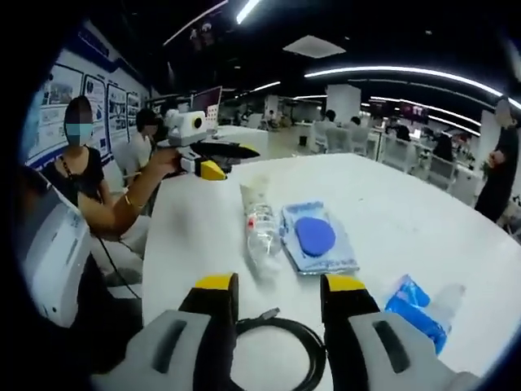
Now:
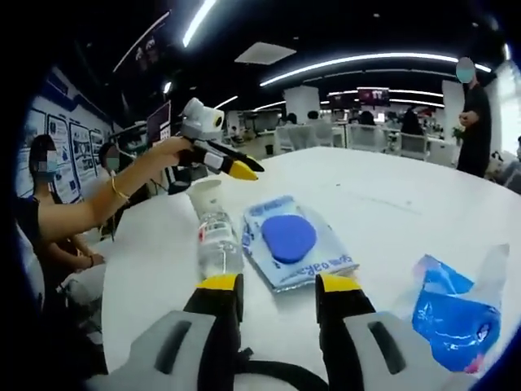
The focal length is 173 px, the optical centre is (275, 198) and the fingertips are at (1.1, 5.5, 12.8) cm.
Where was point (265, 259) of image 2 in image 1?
[296, 249]
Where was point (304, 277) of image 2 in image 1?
[322, 267]
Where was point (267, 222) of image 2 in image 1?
[300, 221]
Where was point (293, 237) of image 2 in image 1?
[318, 237]
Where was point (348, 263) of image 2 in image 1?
[353, 265]
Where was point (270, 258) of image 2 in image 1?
[299, 249]
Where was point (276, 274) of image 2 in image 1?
[302, 261]
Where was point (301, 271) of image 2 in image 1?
[320, 263]
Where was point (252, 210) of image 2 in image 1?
[289, 208]
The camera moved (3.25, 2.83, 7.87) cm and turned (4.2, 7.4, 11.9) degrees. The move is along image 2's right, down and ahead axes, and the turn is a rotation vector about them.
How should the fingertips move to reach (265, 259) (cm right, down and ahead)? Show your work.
Match in image 1: (296, 249)
Lens distortion: too large to triangulate
Estimated depth ≈ 22.0 cm
Right of the camera ≈ -1.4 cm
Down from the camera ≈ 8.1 cm
From the fingertips = (right, down, depth) − fingertips = (-1.4, 8.1, 22.0) − (1.1, 5.5, 12.8) = (-2.5, 2.6, 9.2) cm
Between the fingers? no
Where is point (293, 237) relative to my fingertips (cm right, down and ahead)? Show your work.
Match in image 1: (318, 237)
Lens distortion: too large to triangulate
Estimated depth ≈ 25.1 cm
Right of the camera = (x − centre x) × depth / focal length = (293 − 275) × 25.1 / 173 = 2.6 cm
Down from the camera = (y − centre y) × depth / focal length = (237 − 198) × 25.1 / 173 = 5.7 cm
From the fingertips = (right, down, depth) − fingertips = (2.6, 5.7, 25.1) − (1.1, 5.5, 12.8) = (1.5, 0.2, 12.3) cm
Between the fingers? no
